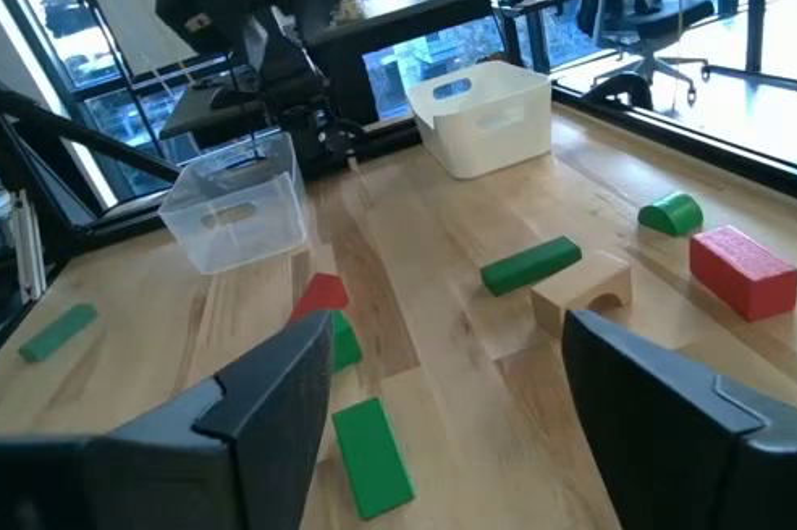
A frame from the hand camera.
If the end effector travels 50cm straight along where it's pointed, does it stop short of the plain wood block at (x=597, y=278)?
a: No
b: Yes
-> a: No
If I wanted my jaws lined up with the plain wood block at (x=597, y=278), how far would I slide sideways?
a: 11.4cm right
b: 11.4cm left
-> a: 11.4cm right
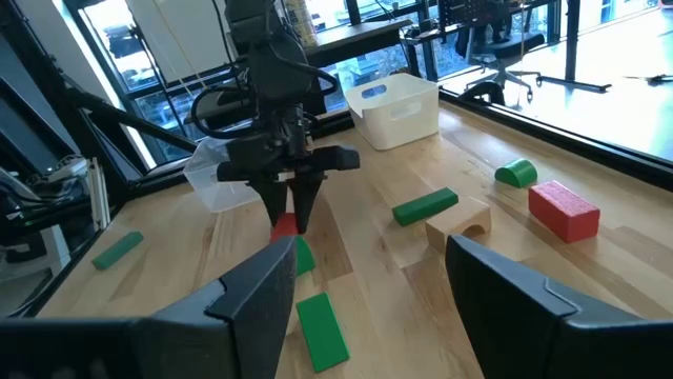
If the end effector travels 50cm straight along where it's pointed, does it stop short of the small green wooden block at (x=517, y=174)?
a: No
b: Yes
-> a: No
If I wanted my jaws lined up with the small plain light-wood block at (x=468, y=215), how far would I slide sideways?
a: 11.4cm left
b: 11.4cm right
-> b: 11.4cm right
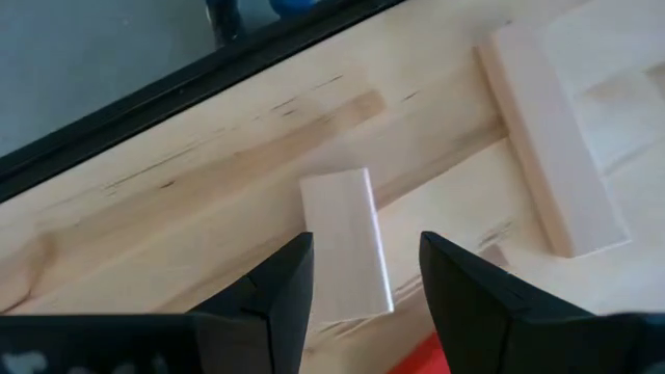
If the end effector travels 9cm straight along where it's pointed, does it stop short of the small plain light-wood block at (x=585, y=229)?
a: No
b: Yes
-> a: No
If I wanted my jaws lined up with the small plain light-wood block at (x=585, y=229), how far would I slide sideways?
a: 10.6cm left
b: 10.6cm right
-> b: 10.6cm right
